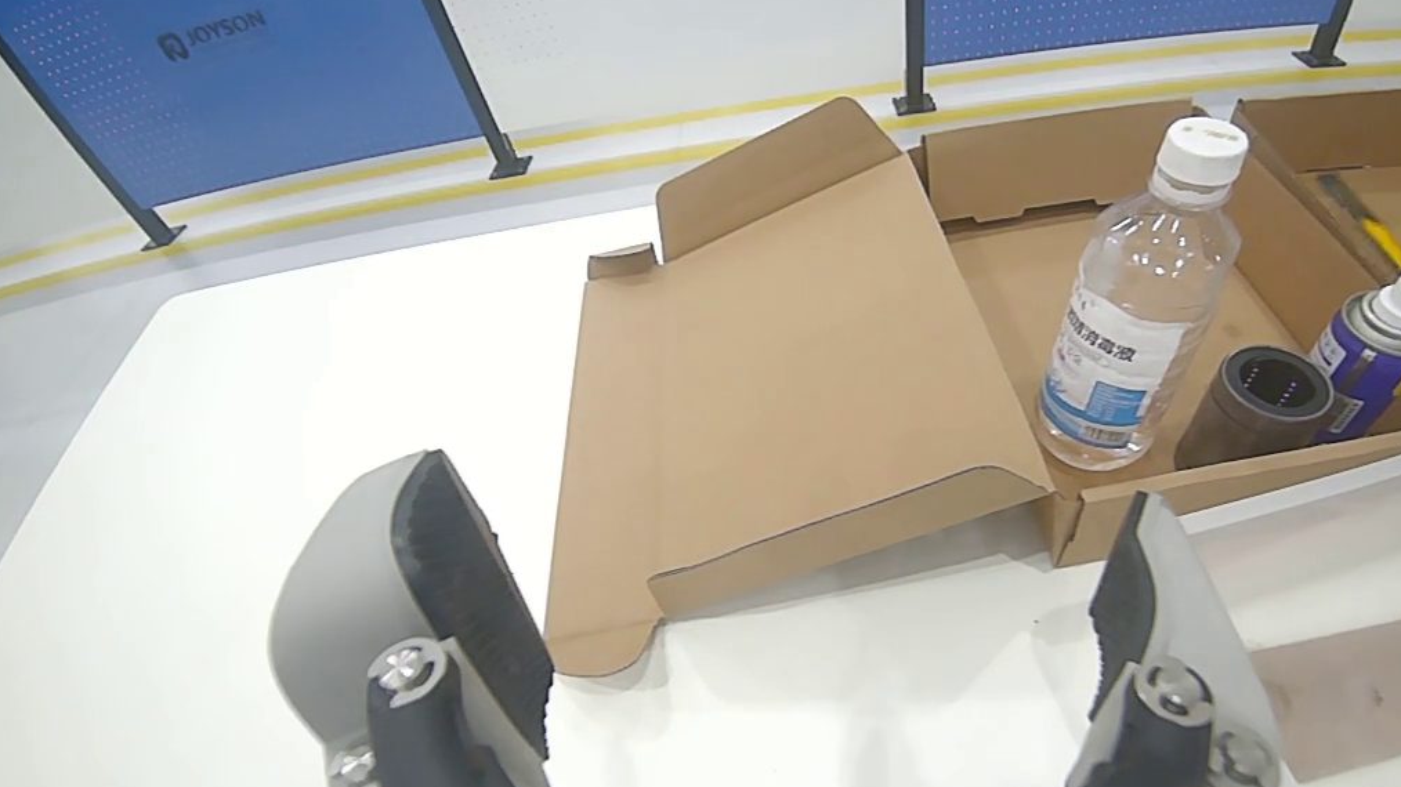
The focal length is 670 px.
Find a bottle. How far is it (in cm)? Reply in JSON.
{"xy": [1135, 311], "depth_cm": 28.8}
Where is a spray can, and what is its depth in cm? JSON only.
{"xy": [1376, 344], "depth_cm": 28.9}
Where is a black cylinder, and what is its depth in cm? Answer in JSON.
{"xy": [1259, 399], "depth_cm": 30.6}
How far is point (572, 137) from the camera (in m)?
2.364
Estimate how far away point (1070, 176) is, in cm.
49.4
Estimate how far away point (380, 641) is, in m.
0.093
